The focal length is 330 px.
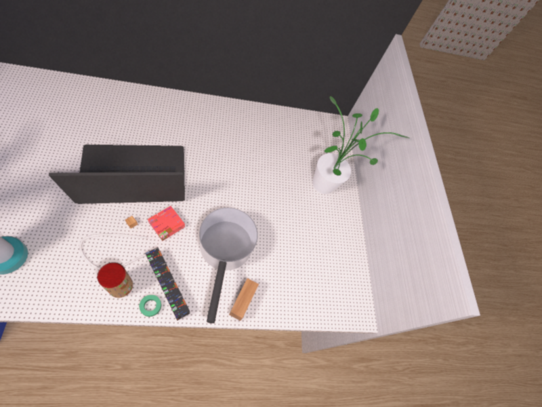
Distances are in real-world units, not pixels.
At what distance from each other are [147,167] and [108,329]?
95.4 cm

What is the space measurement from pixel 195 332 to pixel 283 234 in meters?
0.889

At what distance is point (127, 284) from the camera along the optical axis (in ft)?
2.821

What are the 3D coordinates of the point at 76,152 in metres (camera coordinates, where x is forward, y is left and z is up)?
(1.077, 0.640, 0.166)

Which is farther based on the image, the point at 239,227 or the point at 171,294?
the point at 239,227

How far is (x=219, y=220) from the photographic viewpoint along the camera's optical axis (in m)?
1.047

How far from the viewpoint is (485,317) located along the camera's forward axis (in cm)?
202.0

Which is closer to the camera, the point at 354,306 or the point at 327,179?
the point at 354,306

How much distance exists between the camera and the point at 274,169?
3.955 feet

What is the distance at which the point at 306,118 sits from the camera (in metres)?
1.358

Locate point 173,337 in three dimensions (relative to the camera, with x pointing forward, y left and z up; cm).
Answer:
(162.2, 48.4, -66.2)

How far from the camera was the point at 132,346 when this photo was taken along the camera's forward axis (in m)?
1.569

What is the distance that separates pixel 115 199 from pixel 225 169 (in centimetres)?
37.0

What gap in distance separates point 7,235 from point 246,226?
673 millimetres

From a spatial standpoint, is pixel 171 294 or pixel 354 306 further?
pixel 354 306

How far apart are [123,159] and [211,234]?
0.390m

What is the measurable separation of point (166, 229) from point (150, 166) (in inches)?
9.59

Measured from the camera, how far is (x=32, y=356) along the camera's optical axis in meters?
1.473

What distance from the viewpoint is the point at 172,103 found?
1.252m

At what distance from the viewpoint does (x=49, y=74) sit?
3.933 ft

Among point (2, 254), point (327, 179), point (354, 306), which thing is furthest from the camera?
point (327, 179)

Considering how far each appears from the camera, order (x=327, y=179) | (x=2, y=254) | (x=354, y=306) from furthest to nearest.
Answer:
(x=327, y=179) > (x=354, y=306) > (x=2, y=254)

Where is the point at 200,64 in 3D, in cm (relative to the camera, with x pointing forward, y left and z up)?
(118.5, 25.6, 50.1)
